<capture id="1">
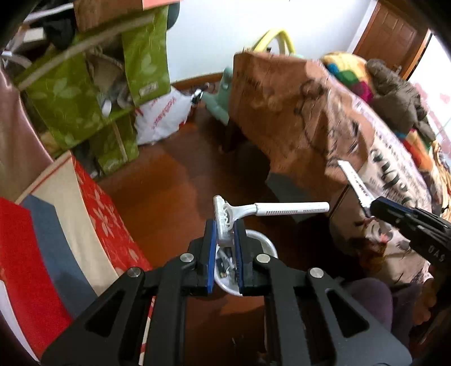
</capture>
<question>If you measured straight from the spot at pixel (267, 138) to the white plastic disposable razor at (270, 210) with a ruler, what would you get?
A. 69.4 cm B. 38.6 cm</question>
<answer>B</answer>
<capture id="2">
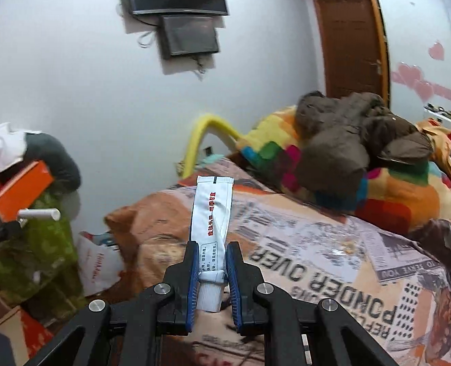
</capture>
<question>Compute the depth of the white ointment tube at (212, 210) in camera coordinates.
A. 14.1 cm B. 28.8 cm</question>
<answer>A</answer>
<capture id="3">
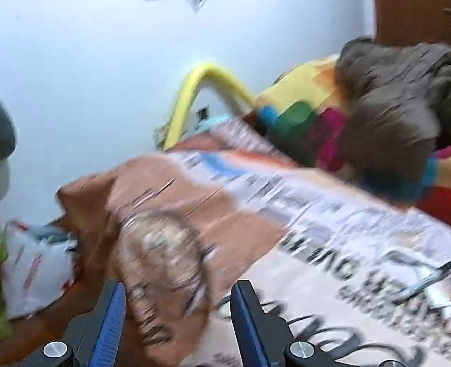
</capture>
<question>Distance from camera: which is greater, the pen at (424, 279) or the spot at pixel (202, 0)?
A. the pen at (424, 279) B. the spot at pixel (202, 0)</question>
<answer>B</answer>
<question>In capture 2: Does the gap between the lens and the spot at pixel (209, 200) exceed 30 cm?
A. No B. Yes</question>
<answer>A</answer>
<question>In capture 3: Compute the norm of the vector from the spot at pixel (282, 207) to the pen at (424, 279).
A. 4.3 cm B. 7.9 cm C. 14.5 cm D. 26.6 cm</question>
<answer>D</answer>
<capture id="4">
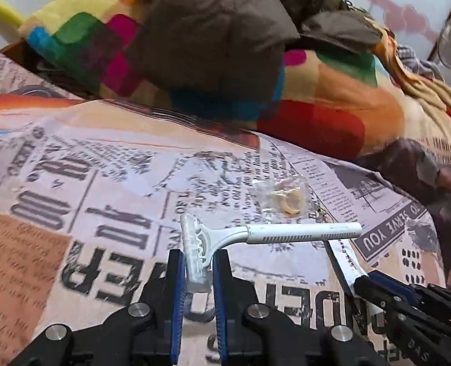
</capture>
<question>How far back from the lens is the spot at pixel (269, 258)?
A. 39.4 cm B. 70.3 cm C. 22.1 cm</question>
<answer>C</answer>
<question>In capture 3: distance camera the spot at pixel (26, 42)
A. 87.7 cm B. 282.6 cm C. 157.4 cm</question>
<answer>A</answer>
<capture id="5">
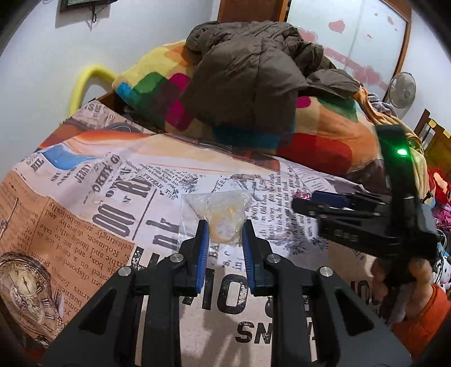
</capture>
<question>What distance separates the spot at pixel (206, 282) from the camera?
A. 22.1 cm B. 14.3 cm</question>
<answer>B</answer>
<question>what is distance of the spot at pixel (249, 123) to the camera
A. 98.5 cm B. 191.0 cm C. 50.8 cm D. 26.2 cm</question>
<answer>D</answer>
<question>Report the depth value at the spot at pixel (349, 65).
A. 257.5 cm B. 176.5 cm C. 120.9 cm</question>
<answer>C</answer>
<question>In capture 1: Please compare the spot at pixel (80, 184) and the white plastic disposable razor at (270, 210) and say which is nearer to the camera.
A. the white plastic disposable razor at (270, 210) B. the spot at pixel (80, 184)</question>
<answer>A</answer>
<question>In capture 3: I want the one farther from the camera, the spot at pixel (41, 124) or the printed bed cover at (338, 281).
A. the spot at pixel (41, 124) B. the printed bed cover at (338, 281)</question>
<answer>A</answer>
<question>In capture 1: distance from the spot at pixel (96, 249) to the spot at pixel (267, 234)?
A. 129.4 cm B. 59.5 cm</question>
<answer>B</answer>
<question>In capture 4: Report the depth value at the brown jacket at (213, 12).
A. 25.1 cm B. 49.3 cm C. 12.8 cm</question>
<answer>A</answer>
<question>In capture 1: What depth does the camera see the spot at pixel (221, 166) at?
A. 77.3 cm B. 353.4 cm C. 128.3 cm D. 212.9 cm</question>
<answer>A</answer>
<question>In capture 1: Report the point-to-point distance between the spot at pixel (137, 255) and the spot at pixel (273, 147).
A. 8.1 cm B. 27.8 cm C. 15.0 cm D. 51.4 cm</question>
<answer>D</answer>
